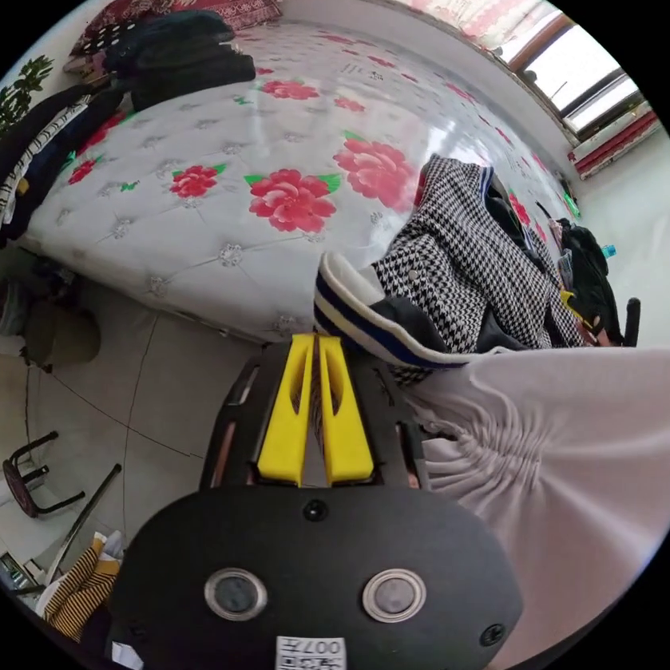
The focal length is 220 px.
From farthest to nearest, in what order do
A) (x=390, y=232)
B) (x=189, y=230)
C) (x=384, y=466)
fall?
1. (x=390, y=232)
2. (x=189, y=230)
3. (x=384, y=466)

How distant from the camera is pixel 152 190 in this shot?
0.245 m

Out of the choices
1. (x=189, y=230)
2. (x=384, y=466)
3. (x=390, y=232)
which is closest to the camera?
(x=384, y=466)

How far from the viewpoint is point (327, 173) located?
339 millimetres

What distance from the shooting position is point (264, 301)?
280 mm

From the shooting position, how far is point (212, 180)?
277mm

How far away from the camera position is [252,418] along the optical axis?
2.85 inches

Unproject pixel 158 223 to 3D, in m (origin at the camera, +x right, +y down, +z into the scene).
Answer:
(-0.256, -0.165, 0.243)

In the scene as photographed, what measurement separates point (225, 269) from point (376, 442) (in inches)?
10.97

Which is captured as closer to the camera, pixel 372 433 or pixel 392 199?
pixel 372 433

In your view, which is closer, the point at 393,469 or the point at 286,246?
the point at 393,469

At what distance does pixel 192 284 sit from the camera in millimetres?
251

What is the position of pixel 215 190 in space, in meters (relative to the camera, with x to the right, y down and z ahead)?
(-0.182, -0.225, 0.276)

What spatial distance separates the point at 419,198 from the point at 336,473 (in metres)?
0.494

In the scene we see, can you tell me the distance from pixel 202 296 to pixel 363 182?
337mm

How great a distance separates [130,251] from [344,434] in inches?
14.42

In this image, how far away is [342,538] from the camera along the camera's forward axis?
0.130 ft

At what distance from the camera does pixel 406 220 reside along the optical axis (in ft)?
1.223

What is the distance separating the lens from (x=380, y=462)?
0.063 meters

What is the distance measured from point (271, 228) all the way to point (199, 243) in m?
0.104

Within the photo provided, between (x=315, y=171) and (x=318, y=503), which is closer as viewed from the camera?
(x=318, y=503)

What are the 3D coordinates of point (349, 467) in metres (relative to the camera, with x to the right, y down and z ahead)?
(0.005, 0.040, 0.062)

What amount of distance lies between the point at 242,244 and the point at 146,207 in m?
0.187
